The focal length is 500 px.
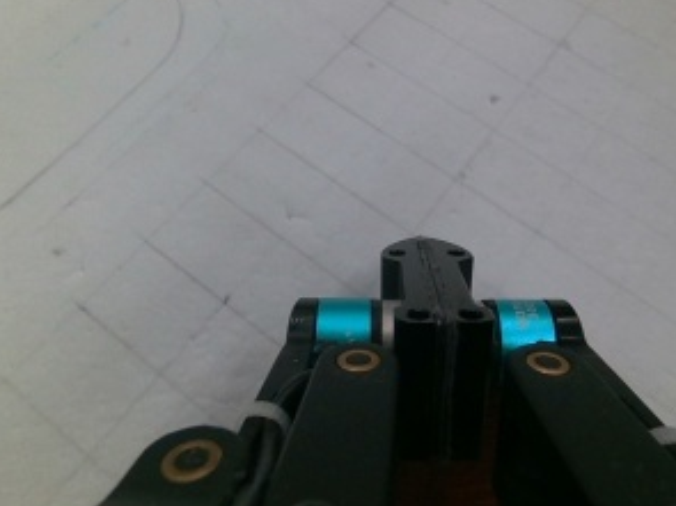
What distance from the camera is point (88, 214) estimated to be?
0.394 ft

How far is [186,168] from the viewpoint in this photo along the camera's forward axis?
12.5 cm

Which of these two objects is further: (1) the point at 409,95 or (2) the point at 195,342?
(1) the point at 409,95

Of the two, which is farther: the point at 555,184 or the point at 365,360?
the point at 555,184

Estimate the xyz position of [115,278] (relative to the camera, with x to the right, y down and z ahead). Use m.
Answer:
(-0.049, 0.006, 0.114)

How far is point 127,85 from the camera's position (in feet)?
0.44

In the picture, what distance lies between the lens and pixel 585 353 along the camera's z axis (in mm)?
75

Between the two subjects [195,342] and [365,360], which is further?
[195,342]

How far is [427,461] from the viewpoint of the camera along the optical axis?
0.08m

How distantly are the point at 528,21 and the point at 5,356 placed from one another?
0.16m

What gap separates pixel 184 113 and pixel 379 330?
8.6cm

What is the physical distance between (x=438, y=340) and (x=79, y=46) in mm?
129

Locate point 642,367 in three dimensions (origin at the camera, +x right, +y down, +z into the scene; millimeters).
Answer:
(69, 26, 106)

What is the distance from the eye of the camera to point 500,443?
7.0 centimetres

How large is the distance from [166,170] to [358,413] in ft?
0.29

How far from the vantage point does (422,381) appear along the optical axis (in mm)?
74

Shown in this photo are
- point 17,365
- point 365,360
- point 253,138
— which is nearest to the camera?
point 365,360

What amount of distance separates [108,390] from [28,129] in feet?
0.23

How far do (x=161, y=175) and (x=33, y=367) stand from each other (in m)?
0.05

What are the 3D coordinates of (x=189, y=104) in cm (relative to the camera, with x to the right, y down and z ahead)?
(-3.9, -3.9, 13.3)

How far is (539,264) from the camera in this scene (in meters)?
0.12

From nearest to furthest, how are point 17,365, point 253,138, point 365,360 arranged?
point 365,360 → point 17,365 → point 253,138

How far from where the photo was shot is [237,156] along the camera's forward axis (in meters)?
0.13
